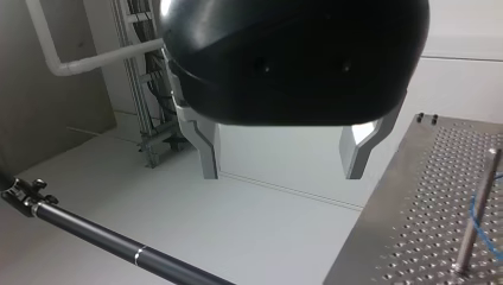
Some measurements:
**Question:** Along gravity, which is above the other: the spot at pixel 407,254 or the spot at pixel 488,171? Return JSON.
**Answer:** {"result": "spot at pixel 488,171"}

